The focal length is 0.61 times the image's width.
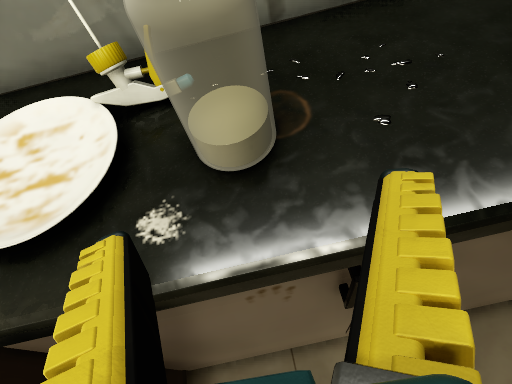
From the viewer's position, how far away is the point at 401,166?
284 mm

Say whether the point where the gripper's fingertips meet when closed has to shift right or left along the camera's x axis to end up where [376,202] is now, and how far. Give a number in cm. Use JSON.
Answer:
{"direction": "right", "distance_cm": 4.2}

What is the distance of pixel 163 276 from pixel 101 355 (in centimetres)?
19.6

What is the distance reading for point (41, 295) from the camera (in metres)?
0.274

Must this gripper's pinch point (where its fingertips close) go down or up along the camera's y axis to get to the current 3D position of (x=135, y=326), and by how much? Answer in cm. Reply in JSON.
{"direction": "down", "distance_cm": 2.0}

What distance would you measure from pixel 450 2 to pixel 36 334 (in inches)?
23.01

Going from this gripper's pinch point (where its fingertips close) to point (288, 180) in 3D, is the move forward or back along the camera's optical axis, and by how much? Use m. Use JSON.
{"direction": "forward", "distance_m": 0.156}

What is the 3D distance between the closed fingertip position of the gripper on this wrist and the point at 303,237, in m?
0.132

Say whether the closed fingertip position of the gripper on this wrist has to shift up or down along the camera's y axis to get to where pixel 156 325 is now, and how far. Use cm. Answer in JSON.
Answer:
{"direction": "down", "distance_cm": 3.2}

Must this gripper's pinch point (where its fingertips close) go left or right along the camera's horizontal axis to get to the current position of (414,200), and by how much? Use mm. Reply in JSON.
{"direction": "right", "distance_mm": 50}

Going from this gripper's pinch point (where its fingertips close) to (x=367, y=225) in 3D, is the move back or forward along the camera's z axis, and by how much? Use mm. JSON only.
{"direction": "forward", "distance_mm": 121}

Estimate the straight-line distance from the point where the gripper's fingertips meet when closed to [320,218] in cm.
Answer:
14.2

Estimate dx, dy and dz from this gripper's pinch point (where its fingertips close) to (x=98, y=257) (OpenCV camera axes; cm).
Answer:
(-5.9, 0.8, -2.0)

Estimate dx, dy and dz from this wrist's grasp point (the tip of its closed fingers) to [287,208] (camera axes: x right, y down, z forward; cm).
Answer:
(2.8, -0.2, 14.1)

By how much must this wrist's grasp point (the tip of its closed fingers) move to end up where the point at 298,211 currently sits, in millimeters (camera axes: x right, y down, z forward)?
(38, 1, 138)

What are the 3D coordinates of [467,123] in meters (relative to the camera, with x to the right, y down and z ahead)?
(0.199, -0.064, 0.297)

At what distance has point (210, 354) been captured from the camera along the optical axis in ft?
2.621

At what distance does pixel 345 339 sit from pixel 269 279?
89.1 cm

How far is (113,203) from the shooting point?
1.031 ft

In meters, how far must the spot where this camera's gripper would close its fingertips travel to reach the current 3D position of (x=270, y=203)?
0.147
